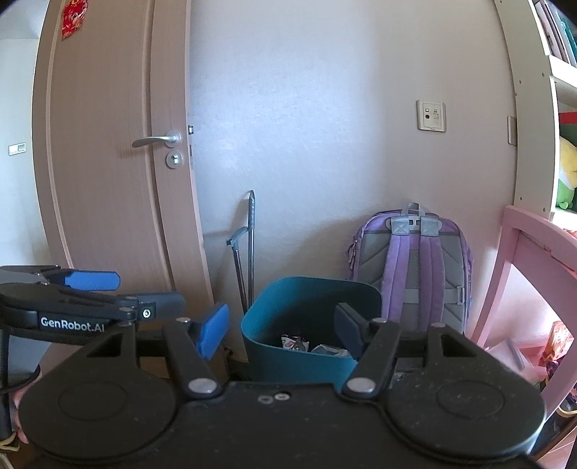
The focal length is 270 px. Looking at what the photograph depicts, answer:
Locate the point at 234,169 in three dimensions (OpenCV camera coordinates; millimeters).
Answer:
(-152, -235, 817)

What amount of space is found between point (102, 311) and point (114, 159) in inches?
33.41

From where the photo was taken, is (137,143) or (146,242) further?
(146,242)

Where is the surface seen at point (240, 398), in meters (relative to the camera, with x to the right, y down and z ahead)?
(-0.010, 0.035, 0.054)

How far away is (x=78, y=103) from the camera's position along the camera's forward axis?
0.655 meters

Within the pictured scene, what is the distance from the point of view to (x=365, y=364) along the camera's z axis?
2.61 inches

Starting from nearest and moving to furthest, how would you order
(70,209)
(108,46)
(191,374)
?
(191,374) → (108,46) → (70,209)

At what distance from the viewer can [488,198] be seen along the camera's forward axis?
2.000ft

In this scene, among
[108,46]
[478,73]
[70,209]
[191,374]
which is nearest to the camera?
[191,374]

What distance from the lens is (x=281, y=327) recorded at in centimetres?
58.2

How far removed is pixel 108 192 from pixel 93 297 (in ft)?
2.797

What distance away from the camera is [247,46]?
2.163 feet

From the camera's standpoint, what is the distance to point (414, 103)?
596mm

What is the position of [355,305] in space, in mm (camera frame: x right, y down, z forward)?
(151, 126, 537)

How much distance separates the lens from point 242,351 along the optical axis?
1087 millimetres

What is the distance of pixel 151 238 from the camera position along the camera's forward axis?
0.828 metres

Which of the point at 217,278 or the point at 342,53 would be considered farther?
the point at 217,278

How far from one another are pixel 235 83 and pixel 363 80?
0.383 metres

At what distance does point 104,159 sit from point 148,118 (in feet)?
0.720

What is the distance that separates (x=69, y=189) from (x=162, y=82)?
1.801 ft

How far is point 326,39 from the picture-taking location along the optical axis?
1.953 ft

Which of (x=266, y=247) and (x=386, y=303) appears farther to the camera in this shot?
(x=266, y=247)

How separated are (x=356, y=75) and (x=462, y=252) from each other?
1.817 feet
